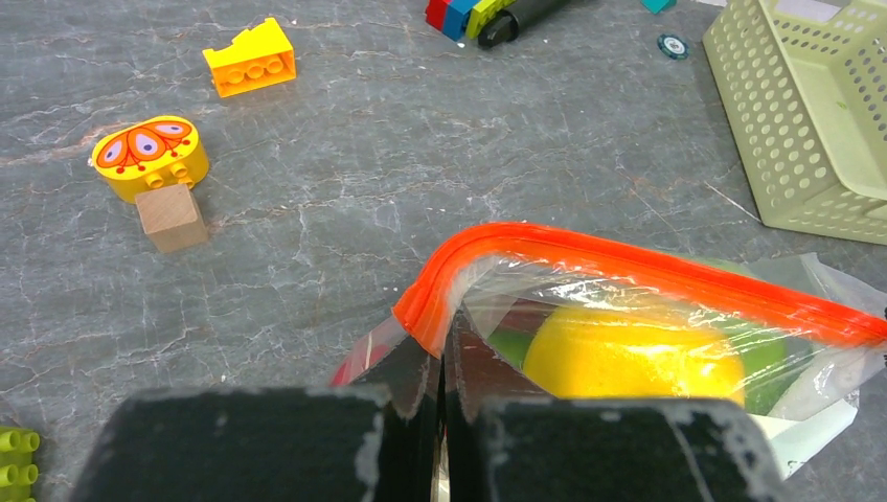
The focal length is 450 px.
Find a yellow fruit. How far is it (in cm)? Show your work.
Location: (605, 352)
Edges: (528, 351), (740, 359)
Span in pixels = sqrt((740 - 528)^2 + (359 - 351)^2) = 212 px
Actual span ≈ 6.8 cm
Depth = focal length * actual span / span in pixels = 450 * 6.8 / 212 = 14.4 cm
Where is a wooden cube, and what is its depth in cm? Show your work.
Location: (171, 217)
Edges: (162, 187), (181, 247)
Span in pixels = sqrt((181 - 162)^2 + (247 - 187)^2) = 63 px
Actual span ≈ 4.0 cm
Depth = focal length * actual span / span in pixels = 450 * 4.0 / 63 = 28.6 cm
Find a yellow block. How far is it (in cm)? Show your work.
Location: (250, 65)
Edges: (211, 73), (290, 44)
Span in pixels = sqrt((290 - 211)^2 + (73 - 44)^2) = 84 px
Actual span ≈ 6.3 cm
Depth = focal length * actual span / span in pixels = 450 * 6.3 / 84 = 33.8 cm
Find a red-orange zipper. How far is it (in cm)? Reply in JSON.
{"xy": [586, 255], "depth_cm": 13.6}
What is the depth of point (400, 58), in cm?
42.2
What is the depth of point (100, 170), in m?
0.280
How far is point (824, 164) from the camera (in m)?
0.372
